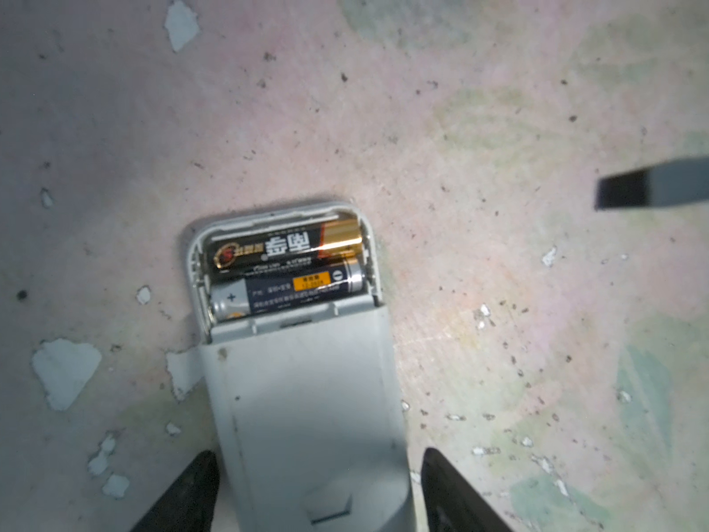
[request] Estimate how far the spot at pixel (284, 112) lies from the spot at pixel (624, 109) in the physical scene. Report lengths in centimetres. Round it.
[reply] 12 centimetres
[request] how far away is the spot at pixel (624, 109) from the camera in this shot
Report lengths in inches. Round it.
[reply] 5 inches
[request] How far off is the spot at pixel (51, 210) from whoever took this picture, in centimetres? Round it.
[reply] 8 centimetres
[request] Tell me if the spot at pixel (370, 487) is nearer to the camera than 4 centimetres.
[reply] no
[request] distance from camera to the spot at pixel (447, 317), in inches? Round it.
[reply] 4 inches
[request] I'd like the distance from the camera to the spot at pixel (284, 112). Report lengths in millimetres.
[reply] 93 millimetres
